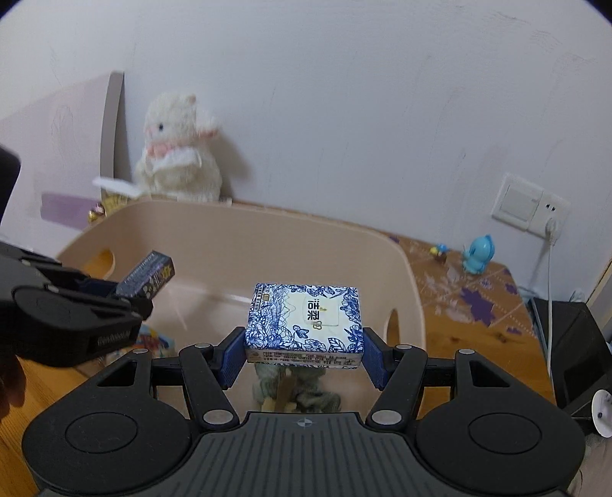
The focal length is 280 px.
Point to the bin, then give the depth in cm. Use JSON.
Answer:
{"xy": [237, 237], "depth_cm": 29.2}

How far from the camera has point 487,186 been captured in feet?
1.357

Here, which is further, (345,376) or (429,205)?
(429,205)

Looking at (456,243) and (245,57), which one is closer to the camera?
(245,57)

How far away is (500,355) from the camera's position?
30.0 cm

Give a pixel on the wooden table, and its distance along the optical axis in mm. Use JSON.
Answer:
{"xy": [471, 329], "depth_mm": 336}

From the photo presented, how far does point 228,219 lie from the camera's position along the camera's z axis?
0.282 m

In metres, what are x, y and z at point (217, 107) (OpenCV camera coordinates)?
(-0.161, -0.301, 0.454)

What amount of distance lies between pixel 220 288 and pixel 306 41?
40.3cm

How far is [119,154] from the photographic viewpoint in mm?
552

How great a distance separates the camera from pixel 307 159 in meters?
0.479

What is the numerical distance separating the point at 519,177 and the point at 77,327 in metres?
0.588

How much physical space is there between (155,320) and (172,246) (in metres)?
0.088

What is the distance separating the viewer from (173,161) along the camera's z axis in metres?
0.393

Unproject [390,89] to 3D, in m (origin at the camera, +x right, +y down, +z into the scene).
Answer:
(0.136, -0.283, 0.372)

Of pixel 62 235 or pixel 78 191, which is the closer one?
pixel 78 191

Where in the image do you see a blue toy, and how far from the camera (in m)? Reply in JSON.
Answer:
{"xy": [476, 254], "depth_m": 0.421}

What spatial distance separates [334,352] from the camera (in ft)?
0.405

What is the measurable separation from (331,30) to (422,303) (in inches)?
17.38

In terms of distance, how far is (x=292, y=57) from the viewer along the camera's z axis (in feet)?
1.229

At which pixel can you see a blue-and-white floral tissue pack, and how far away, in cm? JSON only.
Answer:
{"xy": [304, 321], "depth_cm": 13.5}
